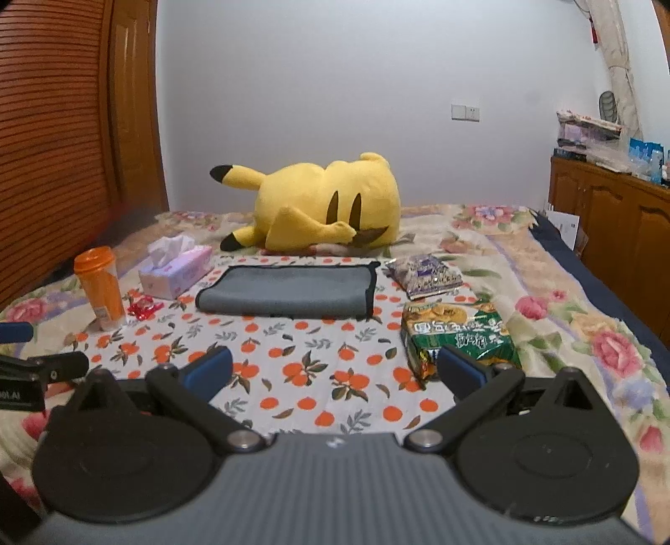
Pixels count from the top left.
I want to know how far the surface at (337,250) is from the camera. about 78.9 centimetres
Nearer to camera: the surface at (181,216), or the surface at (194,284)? the surface at (194,284)
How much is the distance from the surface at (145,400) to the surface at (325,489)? about 6.7 centimetres
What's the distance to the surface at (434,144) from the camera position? about 159.9 centimetres
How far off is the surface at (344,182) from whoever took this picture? about 74.2 centimetres
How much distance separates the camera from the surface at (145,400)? about 7.7 centimetres
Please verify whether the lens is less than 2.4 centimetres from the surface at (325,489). no
